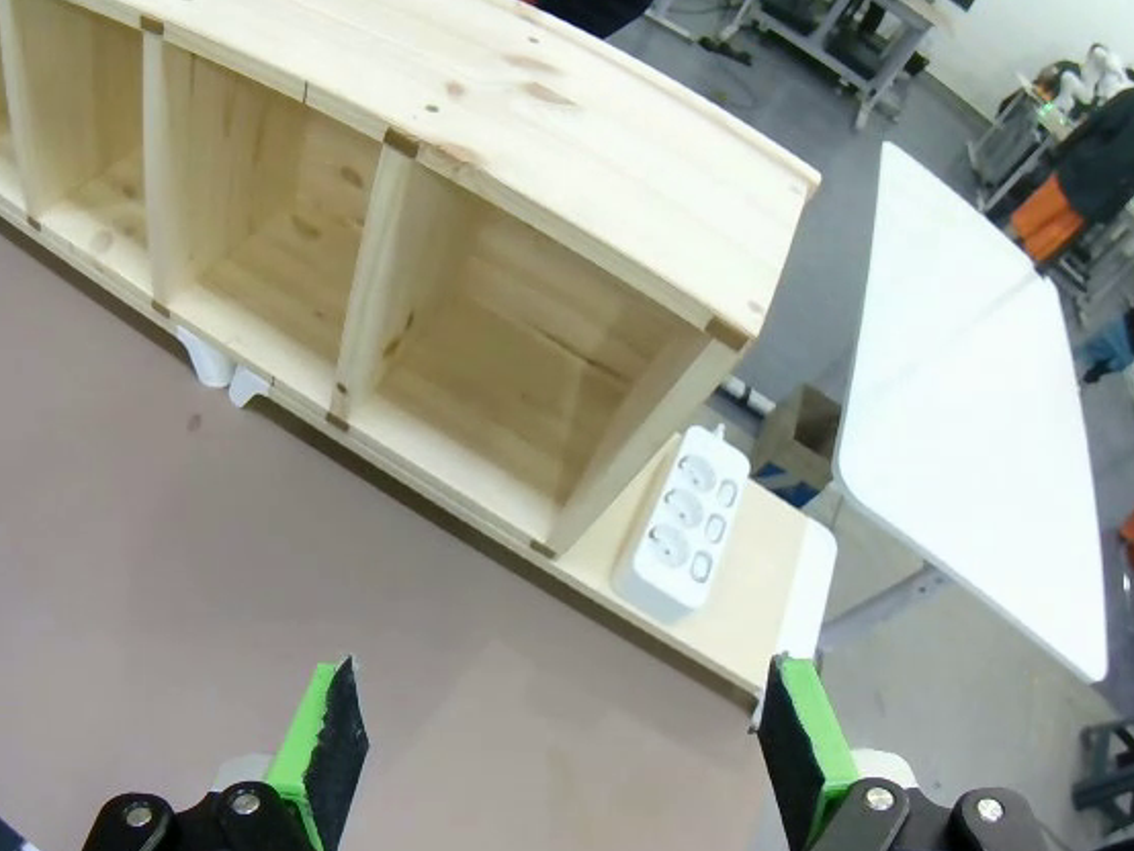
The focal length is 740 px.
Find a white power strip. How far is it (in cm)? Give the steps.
Location: (666, 567)
Edge pixels: (653, 503), (728, 542)
Size in the image = sqrt((728 - 653)^2 + (542 - 503)^2) = 85 px
True size: about 7.2 cm
Distance = focal length * true size / size in the image = 740 * 7.2 / 85 = 62.7 cm
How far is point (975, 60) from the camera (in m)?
4.440
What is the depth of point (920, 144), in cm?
426.9
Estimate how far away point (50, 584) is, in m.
0.480
